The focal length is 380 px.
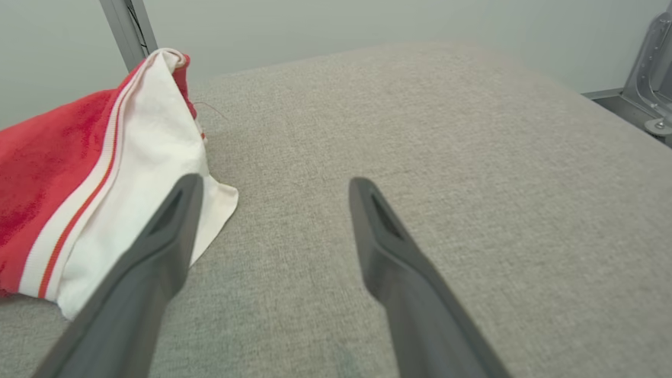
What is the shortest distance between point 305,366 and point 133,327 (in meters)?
0.104

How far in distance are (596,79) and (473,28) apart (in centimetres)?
33.8

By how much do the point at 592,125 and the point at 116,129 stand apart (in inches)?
12.12

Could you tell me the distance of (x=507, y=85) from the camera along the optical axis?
0.325 m

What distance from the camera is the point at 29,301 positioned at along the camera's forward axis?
0.164 meters

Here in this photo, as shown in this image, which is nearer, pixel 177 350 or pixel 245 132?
pixel 177 350

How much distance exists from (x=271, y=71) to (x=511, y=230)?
0.276 meters

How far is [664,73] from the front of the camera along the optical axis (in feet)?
2.480

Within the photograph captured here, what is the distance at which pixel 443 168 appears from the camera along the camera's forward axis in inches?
9.43

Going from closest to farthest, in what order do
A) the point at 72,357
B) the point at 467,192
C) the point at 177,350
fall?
the point at 72,357 → the point at 177,350 → the point at 467,192

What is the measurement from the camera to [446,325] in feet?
0.238

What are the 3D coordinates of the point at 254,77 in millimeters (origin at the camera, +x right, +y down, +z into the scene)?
(-83, -114, 368)

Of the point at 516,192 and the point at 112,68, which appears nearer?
the point at 516,192

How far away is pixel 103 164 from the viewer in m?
0.178

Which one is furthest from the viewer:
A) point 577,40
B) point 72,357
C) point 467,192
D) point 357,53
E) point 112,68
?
point 577,40

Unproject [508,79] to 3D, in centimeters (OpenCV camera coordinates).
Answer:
(14.6, -9.4, 33.5)

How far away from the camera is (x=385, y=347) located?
0.158 metres

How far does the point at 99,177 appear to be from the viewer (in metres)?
0.176

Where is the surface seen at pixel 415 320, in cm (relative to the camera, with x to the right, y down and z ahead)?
(1.5, 2.5, 7.5)

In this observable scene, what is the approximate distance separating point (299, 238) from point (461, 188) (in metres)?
0.099

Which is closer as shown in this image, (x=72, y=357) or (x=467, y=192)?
(x=72, y=357)

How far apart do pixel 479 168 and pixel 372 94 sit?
113 mm

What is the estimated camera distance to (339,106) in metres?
0.299
